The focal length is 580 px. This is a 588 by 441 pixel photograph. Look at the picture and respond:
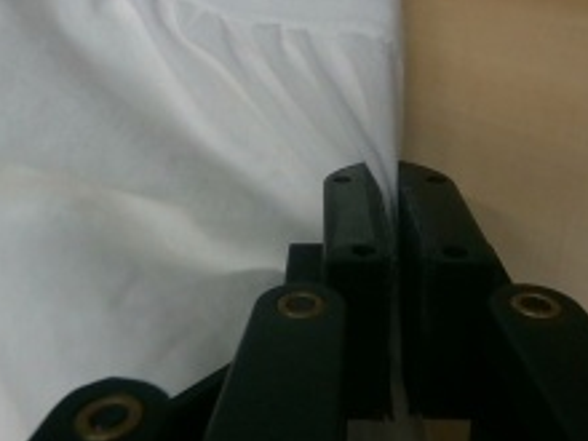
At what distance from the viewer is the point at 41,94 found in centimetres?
16.3

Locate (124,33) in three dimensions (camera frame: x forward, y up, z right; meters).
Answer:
(0.166, 0.054, -0.048)

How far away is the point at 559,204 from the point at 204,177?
8.1cm

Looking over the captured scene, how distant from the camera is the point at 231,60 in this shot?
151 mm

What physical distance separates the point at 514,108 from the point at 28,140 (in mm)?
127

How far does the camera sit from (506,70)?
138mm

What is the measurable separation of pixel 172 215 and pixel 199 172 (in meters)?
0.012

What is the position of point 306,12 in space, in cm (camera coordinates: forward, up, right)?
(14.6, 5.4, 0.3)

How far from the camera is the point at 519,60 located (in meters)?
0.138

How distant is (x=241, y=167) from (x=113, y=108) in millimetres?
44

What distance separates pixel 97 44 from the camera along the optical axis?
0.167m

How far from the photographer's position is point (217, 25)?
15.9 cm

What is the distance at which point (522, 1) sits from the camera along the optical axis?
142mm

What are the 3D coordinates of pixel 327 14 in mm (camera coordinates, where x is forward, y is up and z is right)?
(142, 51, 8)

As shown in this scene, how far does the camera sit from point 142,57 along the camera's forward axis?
0.161m

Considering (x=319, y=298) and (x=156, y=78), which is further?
(x=156, y=78)

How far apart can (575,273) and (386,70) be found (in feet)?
0.197

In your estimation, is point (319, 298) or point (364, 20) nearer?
point (319, 298)

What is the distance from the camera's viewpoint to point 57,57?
168 mm
